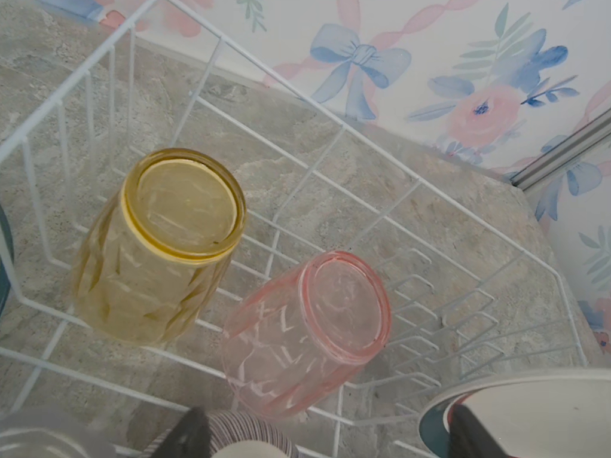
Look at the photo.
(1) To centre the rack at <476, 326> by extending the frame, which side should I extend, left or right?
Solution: right
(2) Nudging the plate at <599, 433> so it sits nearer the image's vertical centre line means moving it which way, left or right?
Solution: left
